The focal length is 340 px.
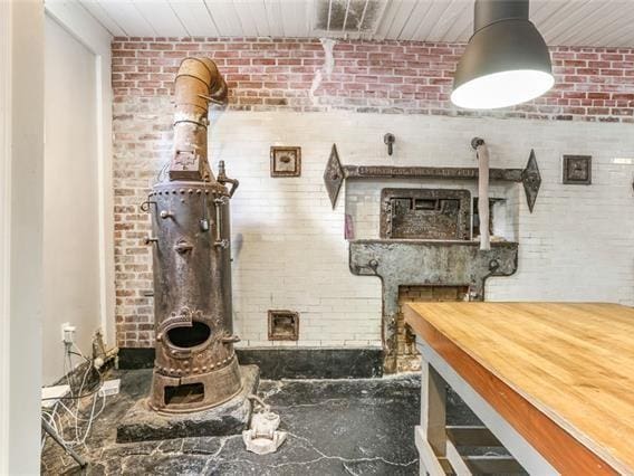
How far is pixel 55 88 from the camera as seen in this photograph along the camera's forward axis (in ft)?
7.69

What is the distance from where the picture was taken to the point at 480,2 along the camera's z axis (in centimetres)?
161

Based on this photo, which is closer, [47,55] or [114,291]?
[47,55]

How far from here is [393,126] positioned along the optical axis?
3.00 metres

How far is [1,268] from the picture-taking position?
84cm

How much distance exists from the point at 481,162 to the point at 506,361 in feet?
7.71

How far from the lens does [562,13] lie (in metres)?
2.60

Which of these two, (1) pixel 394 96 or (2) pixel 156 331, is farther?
(1) pixel 394 96

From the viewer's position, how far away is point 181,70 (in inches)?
94.8

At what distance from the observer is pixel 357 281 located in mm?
3013

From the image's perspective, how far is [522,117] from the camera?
306 centimetres

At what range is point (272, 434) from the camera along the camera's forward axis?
6.80ft

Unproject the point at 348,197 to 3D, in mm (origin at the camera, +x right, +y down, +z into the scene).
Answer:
(289, -371, 3111)

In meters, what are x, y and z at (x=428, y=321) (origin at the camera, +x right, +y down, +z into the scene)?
(0.48, 0.36, 1.48)

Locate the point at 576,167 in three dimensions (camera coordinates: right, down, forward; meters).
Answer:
(2.32, -0.63, 3.07)

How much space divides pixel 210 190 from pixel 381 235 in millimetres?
1586

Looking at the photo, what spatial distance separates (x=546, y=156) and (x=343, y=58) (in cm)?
201

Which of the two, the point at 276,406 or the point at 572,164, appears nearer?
the point at 276,406

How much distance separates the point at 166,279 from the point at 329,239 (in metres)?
1.38

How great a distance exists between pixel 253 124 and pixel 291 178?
572 mm

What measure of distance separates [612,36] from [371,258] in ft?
9.06
